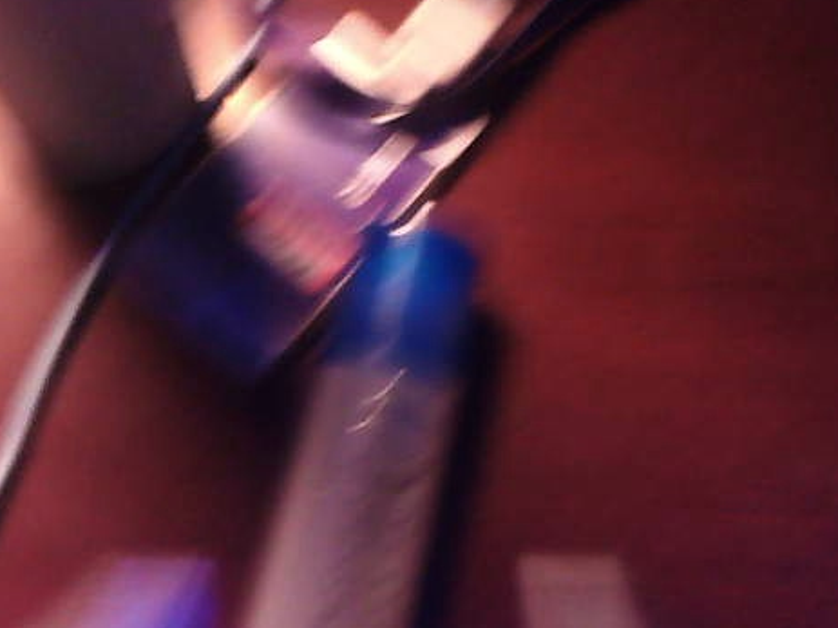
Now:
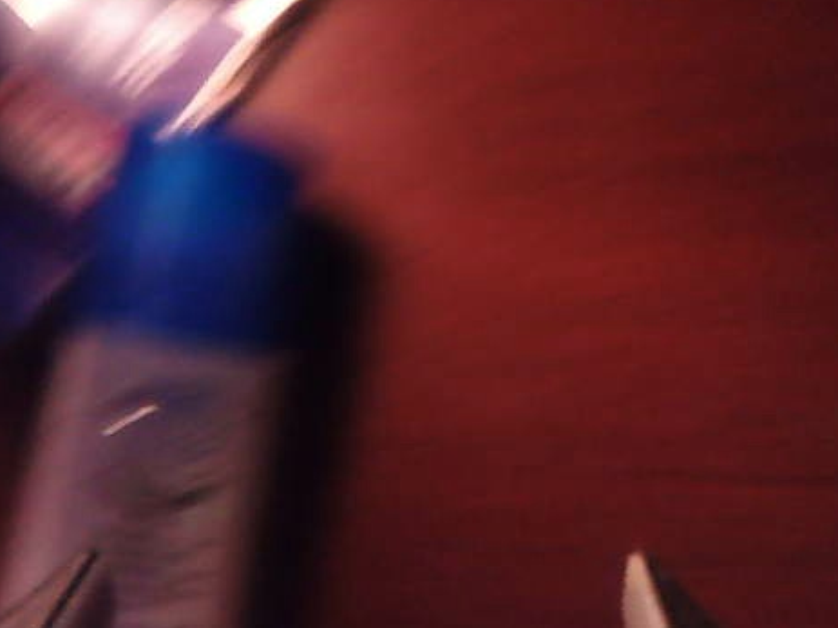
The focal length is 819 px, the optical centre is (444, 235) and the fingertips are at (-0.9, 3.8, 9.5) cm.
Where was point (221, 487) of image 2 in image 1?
[422, 479]
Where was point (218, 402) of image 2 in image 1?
[422, 418]
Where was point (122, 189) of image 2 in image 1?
[365, 266]
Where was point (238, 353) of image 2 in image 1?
[434, 386]
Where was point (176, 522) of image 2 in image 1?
[395, 501]
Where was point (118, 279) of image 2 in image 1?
[364, 328]
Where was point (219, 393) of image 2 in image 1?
[422, 412]
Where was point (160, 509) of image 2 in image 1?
[386, 490]
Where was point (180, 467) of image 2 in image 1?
[398, 461]
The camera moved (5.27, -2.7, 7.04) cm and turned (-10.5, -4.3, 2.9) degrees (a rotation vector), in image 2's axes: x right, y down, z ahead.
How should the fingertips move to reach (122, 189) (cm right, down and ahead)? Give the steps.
Match in image 1: (365, 266)
Lens distortion: small
Without the rotation = (365, 266) rotated by (10.5, 4.3, -2.9) degrees = (424, 118)
Shift in x = 424 − 122 = 302 px
Pixels from centre = 424 − 444 = -20 px
Depth = (focal length × move right − pixels from centre × move ahead) ÷ shift = (819 × 5.27 − (-20) × 7.04) ÷ 302 = (4316.13 − (-140.8)) ÷ 302 = 4456.93 ÷ 302 = 14.8 cm
Right of the camera = (x − centre x) × depth ÷ focal length = (122 − 444) × 14.8 ÷ 819 = -5.8 cm
Down from the camera = (y − centre y) × depth ÷ focal length = (189 − 235) × 14.8 ÷ 819 = -0.8 cm
From the fingertips = (right, down, depth) − fingertips = (-5.8, -0.8, 14.8) − (-0.9, 3.8, 9.5) = (-4.9, -4.6, 5.3) cm
Would the fingertips close on that exact spot? no
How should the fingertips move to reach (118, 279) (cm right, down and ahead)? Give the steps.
Match in image 1: (364, 328)
Lens distortion: small
Without the rotation = (364, 328) rotated by (10.5, 4.3, -2.9) degrees = (427, 180)
Shift in x = 427 − 118 = 309 px
Pixels from centre = 427 − 444 = -17 px
Depth = (focal length × move right − pixels from centre × move ahead) ÷ shift = (819 × 5.27 − (-17) × 7.04) ÷ 309 = (4316.13 − (-119.68)) ÷ 309 = 4435.81 ÷ 309 = 14.4 cm
Right of the camera = (x − centre x) × depth ÷ focal length = (118 − 444) × 14.4 ÷ 819 = -5.7 cm
Down from the camera = (y − centre y) × depth ÷ focal length = (279 − 235) × 14.4 ÷ 819 = 0.8 cm
From the fingertips = (right, down, depth) − fingertips = (-5.7, 0.8, 14.4) − (-0.9, 3.8, 9.5) = (-4.8, -3.0, 4.9) cm
Would the fingertips close on that exact spot? no
